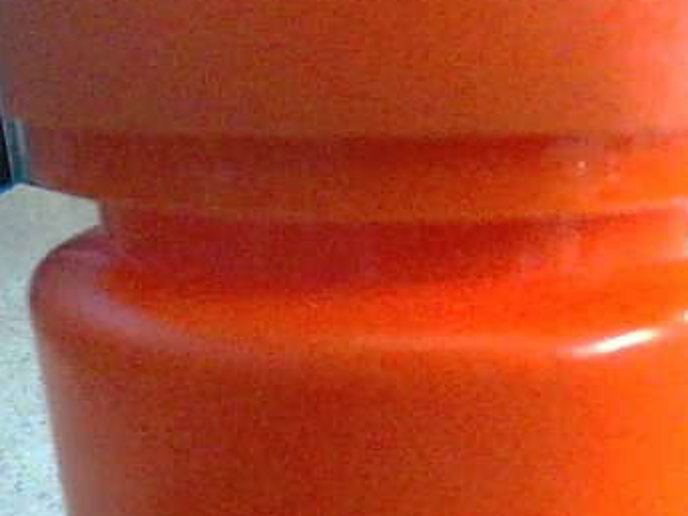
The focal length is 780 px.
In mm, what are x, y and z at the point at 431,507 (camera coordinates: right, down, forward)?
(5, 14, 43)

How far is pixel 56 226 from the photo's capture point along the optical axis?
27.78 inches

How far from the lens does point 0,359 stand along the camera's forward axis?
0.527 m

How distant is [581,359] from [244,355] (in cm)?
1.9

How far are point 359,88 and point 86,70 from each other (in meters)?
0.017

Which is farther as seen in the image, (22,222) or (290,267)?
(22,222)

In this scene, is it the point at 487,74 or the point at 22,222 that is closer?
the point at 487,74

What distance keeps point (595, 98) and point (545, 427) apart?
1.8 centimetres

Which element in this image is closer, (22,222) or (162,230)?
(162,230)

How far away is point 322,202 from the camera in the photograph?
4.5 centimetres

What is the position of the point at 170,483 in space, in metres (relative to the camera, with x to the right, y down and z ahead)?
(-0.010, 0.014, 0.047)

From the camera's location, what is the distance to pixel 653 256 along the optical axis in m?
0.047

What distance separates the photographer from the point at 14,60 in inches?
2.02

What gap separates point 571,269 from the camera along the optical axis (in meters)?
0.045

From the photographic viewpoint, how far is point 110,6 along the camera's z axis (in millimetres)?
45

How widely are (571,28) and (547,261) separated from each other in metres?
0.013

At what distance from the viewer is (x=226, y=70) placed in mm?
43

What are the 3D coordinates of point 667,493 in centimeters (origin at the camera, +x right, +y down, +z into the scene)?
(1.9, 1.4, 4.4)

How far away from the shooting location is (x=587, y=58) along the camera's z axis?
0.138 feet

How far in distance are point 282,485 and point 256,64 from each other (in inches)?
0.92
